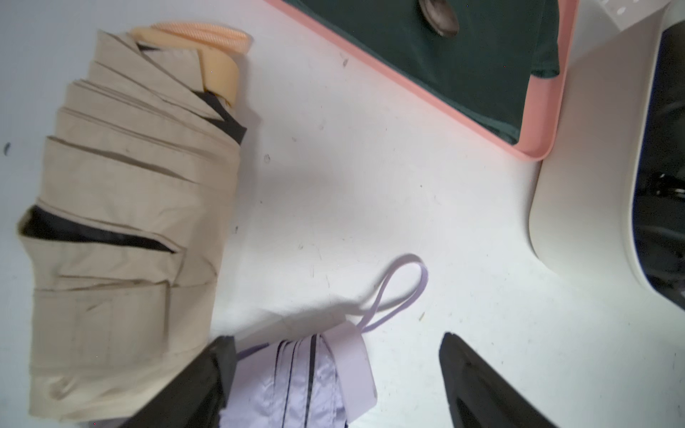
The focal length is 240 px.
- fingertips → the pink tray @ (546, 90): 31.9 centimeters
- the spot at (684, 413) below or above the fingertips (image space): below
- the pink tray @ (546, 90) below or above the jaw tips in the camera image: above
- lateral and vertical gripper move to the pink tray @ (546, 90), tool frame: right by 22.0 centimeters; up by 7.9 centimeters
